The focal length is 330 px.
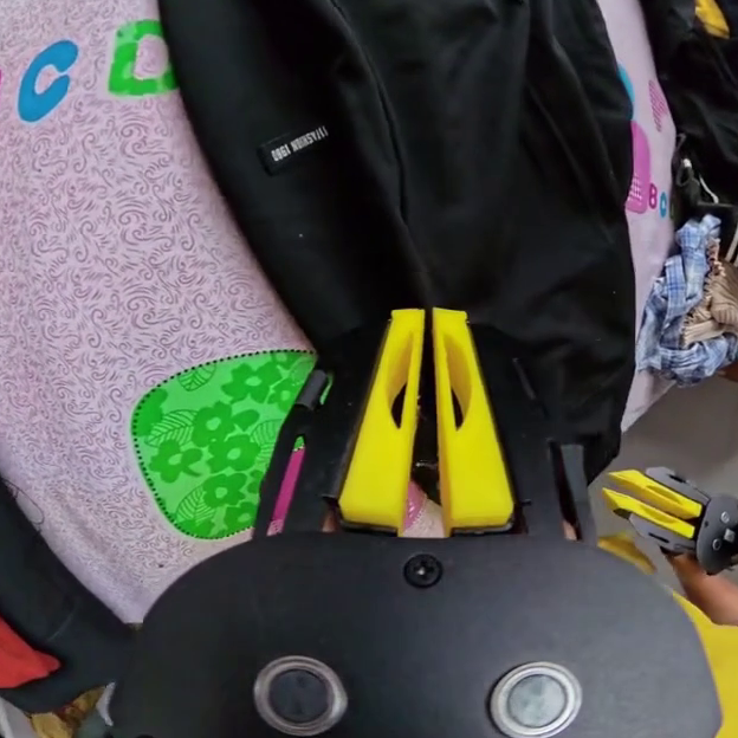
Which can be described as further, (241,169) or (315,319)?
(315,319)

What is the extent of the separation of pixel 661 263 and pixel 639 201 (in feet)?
0.623

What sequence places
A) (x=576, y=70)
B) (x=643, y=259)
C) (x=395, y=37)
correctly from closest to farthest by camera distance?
1. (x=395, y=37)
2. (x=576, y=70)
3. (x=643, y=259)

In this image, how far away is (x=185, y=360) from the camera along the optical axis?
181mm

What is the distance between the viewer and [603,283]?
11.13 inches

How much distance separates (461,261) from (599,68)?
26.9 cm

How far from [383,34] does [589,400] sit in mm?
409

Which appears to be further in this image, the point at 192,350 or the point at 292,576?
the point at 192,350

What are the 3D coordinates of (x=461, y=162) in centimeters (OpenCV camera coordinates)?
(6.0, -13.7, 18.8)

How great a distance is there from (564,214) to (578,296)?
0.083 m

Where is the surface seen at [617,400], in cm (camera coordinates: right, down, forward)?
(33.2, 5.4, 37.1)

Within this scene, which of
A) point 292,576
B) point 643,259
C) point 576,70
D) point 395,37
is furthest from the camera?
point 643,259

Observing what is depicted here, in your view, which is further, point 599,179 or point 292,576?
point 599,179

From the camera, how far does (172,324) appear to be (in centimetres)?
16.9

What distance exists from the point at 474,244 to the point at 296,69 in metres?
0.165

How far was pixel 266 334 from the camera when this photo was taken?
8.10 inches

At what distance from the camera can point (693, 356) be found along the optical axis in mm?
485

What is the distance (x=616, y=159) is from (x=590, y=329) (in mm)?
186

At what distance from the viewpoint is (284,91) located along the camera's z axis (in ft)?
0.462

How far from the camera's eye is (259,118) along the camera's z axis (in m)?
0.143

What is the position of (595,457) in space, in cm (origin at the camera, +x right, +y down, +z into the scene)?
(31.6, 13.7, 40.0)

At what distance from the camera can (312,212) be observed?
0.175 m

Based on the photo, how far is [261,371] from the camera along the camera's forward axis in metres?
0.213
